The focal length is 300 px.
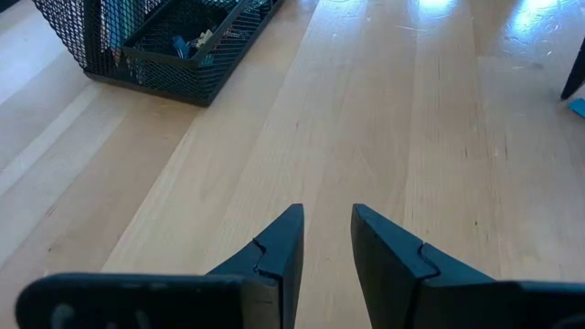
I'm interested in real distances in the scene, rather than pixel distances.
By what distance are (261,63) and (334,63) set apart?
0.056 metres

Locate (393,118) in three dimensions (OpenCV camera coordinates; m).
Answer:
(0.066, -0.033, 0.197)

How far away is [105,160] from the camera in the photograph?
0.591ft

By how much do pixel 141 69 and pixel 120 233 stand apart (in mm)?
108

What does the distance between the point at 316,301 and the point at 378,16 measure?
249 mm

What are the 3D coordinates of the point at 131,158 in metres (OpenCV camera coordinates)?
(-0.101, -0.005, 0.181)

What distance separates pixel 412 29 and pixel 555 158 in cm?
15.0

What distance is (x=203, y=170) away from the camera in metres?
0.175

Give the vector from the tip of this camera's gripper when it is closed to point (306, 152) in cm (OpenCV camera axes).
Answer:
(-0.3, -2.8, 7.2)

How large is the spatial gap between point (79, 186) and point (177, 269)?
0.083m

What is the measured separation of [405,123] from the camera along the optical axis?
0.194m

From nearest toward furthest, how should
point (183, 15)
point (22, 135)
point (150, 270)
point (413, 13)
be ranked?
point (150, 270), point (22, 135), point (183, 15), point (413, 13)

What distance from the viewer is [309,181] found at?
0.169m

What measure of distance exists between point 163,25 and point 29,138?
0.118 m

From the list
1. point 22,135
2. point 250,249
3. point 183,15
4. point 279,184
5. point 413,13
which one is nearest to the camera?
point 250,249

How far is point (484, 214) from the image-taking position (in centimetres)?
15.6

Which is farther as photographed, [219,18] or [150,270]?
[219,18]

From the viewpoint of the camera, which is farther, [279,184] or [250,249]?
[279,184]

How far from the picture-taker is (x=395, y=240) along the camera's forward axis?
0.076m

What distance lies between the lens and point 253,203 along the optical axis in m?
0.162

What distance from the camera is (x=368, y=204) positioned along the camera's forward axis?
16.1 cm

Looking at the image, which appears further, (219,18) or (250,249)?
(219,18)

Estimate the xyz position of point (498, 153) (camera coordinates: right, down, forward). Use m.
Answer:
(0.124, -0.009, 0.179)

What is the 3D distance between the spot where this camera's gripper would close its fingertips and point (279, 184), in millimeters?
63

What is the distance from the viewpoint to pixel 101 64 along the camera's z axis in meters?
0.210

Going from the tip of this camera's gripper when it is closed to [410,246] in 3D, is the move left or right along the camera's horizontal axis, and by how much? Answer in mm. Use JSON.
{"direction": "right", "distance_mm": 18}

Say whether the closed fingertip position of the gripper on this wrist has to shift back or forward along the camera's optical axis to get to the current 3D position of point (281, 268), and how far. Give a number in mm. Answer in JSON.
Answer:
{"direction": "back", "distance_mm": 48}
